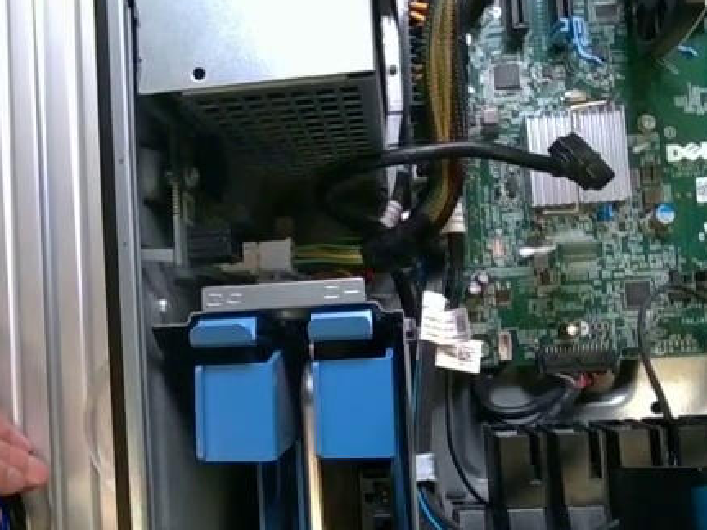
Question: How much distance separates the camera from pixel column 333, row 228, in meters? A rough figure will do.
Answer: 0.31

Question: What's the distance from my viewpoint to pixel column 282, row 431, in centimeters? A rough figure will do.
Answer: 18

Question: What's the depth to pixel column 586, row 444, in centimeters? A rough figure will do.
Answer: 23

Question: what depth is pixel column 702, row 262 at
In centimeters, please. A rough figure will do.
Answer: 30

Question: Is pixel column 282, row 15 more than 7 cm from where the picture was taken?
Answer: Yes.

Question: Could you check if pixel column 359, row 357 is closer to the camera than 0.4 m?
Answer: Yes.

